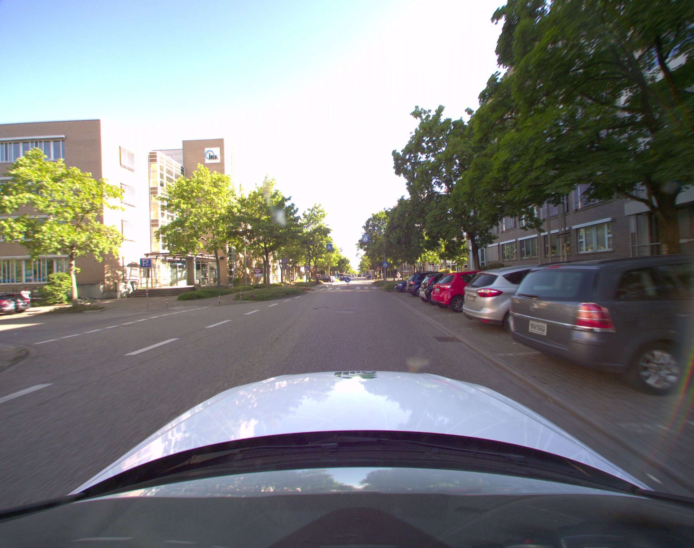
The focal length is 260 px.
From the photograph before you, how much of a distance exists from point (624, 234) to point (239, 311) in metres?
25.3

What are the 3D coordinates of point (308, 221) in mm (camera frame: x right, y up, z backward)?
(-6833, 7870, -40921)

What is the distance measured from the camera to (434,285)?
10.6 meters

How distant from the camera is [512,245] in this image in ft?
103

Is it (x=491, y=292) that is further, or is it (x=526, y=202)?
(x=526, y=202)

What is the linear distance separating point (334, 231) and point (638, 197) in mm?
36992

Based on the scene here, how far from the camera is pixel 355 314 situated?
9.95 m

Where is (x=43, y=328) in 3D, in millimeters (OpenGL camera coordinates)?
(-12620, -2265, -10618)

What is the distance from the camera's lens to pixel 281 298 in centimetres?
2079

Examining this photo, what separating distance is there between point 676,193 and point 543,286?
27.1 ft

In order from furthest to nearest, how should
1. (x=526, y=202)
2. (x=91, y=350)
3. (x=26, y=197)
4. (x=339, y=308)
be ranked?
(x=26, y=197), (x=339, y=308), (x=526, y=202), (x=91, y=350)

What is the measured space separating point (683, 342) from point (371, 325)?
578 centimetres

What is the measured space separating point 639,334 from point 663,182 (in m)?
5.40

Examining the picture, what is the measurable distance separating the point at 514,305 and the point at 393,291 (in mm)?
18694

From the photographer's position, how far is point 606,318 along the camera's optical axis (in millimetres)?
3094

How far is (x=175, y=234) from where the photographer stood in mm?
22017

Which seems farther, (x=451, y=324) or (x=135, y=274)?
(x=135, y=274)

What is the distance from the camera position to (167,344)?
6514mm

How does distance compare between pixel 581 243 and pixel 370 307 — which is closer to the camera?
pixel 370 307

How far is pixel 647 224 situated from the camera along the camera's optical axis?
16.4 metres

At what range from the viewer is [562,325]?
11.4 ft

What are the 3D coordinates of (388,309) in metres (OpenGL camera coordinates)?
(1.60, -1.59, -11.33)

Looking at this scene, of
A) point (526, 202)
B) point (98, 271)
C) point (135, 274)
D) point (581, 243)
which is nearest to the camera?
point (526, 202)
